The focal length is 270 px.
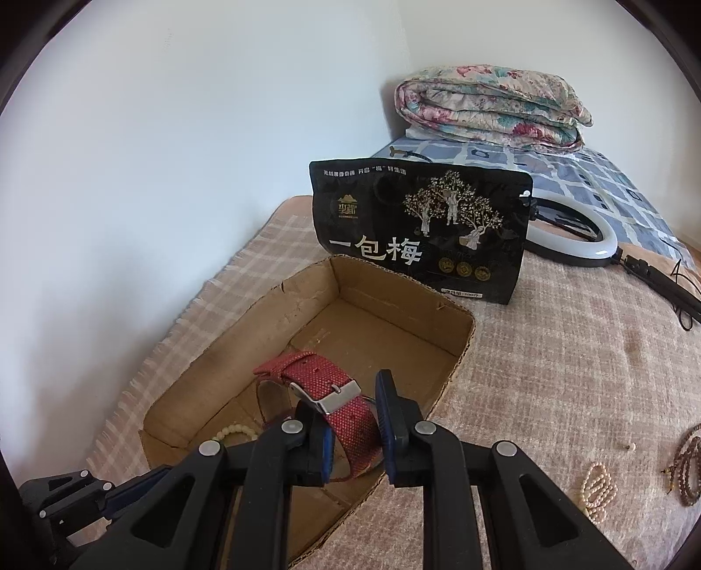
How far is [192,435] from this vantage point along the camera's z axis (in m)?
0.21

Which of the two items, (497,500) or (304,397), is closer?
(497,500)

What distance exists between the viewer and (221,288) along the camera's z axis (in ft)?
1.23

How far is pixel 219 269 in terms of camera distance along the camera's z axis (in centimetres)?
42.5

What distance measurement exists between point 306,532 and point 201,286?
1.272ft

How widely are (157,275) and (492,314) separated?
0.45 metres

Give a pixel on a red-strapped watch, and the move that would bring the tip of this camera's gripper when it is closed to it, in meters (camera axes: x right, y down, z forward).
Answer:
(333, 386), offset (-0.008, -0.008, -0.039)

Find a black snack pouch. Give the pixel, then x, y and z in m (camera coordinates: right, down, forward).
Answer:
(421, 233), at (0.071, -0.074, 0.267)

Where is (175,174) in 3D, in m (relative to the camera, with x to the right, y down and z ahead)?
(-0.263, -0.193, 0.301)

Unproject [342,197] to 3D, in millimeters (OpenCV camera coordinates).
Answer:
(-11, -118, 283)

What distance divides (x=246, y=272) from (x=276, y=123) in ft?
1.05

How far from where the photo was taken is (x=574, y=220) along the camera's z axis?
0.37 metres

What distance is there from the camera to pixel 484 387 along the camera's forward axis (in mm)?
210

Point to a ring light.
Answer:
(583, 228)

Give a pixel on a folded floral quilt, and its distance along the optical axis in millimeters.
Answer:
[491, 105], 659 millimeters

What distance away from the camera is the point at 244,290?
367 millimetres

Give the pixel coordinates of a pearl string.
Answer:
(598, 487)

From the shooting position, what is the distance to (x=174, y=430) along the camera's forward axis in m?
0.19

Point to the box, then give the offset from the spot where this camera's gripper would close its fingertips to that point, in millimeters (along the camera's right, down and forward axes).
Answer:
(456, 347), offset (90, 1, 94)

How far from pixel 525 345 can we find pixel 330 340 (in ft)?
0.66

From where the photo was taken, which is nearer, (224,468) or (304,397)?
(224,468)

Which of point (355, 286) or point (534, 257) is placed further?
point (534, 257)

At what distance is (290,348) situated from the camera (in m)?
0.27
